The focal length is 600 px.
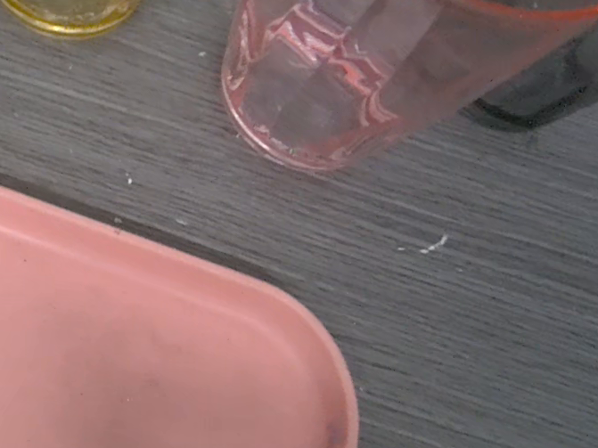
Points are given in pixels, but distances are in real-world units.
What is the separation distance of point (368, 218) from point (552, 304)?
0.065 m

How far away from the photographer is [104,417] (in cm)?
16.7

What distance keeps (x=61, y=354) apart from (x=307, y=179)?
10.5 centimetres

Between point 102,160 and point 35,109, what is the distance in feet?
0.097

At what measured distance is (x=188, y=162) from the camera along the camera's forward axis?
0.210 metres

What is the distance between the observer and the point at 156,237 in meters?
0.195

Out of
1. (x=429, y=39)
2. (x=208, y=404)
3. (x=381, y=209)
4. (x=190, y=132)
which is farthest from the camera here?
(x=381, y=209)

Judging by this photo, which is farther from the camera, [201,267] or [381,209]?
[381,209]

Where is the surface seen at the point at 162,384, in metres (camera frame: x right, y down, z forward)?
(-0.039, 0.045, 0.178)

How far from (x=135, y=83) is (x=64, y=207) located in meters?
0.053

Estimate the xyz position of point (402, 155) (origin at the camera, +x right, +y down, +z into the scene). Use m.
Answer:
(0.033, -0.023, 0.248)

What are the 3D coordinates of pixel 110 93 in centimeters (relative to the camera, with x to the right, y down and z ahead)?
(-6.4, -4.4, 20.7)

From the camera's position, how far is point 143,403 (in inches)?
6.83

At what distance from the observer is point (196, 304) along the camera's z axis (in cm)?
19.1

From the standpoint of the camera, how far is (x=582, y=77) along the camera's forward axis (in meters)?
0.248

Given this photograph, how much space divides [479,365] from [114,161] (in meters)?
0.132

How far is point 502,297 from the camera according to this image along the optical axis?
242 mm

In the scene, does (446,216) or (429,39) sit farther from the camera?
(446,216)

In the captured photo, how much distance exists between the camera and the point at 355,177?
0.775 feet

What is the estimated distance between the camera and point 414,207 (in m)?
0.242

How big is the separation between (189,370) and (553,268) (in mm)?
136

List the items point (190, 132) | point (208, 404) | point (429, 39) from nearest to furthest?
point (429, 39), point (208, 404), point (190, 132)
